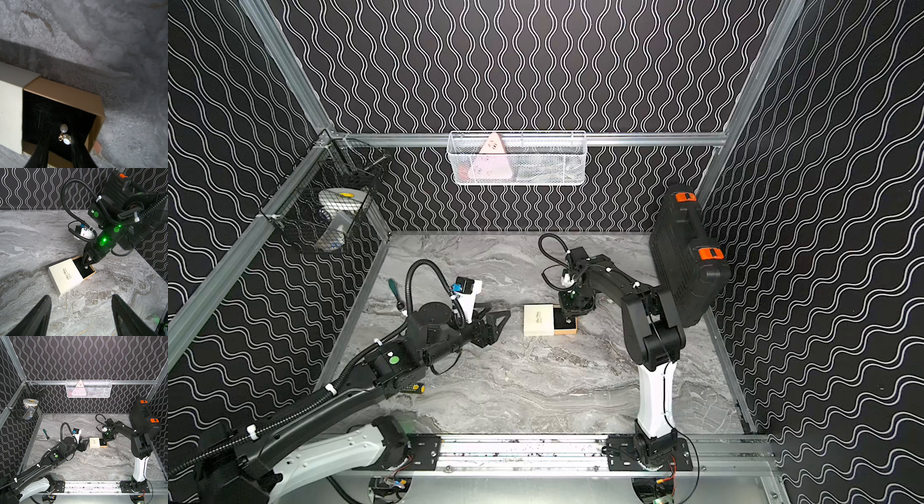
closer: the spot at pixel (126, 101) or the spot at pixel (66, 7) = the spot at pixel (66, 7)
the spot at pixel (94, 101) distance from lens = 9.3 centimetres
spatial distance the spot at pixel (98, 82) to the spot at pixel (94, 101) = 2.0 centimetres
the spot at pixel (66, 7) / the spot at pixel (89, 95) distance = 7.9 centimetres
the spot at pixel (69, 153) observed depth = 11.5 centimetres
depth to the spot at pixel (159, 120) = 11.4 centimetres
